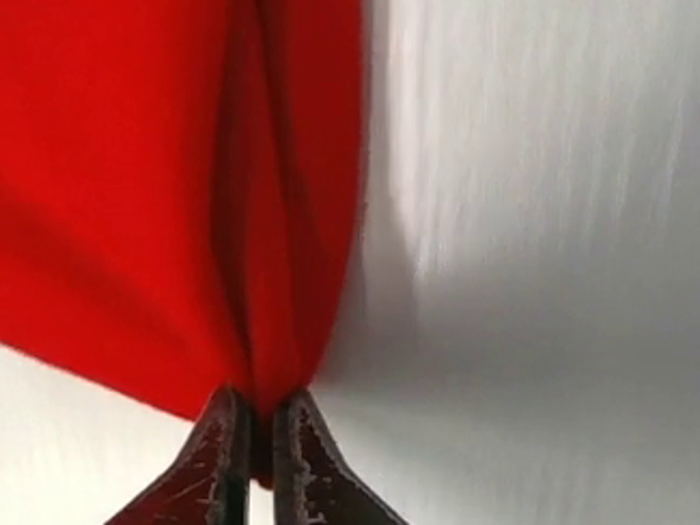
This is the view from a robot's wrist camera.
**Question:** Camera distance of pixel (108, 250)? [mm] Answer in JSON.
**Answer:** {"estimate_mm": 160}

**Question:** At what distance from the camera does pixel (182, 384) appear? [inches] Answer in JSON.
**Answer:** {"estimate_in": 6.5}

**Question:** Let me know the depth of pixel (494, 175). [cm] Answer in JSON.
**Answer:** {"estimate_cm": 12.4}

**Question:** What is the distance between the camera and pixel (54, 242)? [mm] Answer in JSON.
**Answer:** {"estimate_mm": 169}

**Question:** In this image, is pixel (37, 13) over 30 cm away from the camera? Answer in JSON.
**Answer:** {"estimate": false}

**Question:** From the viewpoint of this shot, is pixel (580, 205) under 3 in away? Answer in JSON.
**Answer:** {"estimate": false}

